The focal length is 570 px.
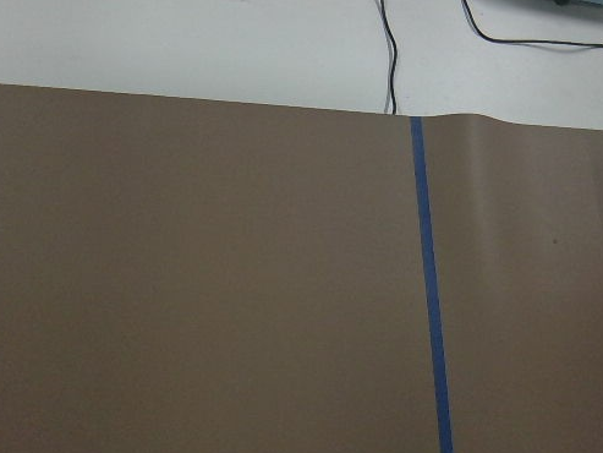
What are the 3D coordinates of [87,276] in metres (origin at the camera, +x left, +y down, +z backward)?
(0.157, 0.036, -0.421)

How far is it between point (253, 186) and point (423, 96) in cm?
28.8

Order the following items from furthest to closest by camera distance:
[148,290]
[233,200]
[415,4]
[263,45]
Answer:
[415,4] → [263,45] → [233,200] → [148,290]

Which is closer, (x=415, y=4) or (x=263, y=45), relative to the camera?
(x=263, y=45)

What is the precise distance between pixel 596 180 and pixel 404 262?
0.21 meters

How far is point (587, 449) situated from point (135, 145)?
432mm

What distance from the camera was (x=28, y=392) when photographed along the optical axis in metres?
0.39

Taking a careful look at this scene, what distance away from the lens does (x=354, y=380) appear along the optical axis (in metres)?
0.43

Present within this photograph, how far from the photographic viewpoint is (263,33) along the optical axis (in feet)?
2.13

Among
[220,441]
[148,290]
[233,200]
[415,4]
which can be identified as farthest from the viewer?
[415,4]

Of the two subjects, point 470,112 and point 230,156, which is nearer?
point 230,156

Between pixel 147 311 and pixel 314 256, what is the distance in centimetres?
13.4

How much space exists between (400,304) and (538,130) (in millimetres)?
226

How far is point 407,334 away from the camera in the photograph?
44.5cm

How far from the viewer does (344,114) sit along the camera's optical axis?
504 mm

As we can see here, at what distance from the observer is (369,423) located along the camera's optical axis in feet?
1.37

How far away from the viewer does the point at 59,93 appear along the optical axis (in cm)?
46.6

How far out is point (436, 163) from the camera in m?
0.50

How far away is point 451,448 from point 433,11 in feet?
1.70

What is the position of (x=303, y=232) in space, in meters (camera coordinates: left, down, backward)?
(-0.002, 0.004, -0.460)

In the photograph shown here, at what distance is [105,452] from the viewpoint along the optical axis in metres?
0.38

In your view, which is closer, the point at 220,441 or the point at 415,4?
the point at 220,441

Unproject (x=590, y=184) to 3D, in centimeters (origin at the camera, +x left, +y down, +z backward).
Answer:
(-26.9, -3.9, -52.3)
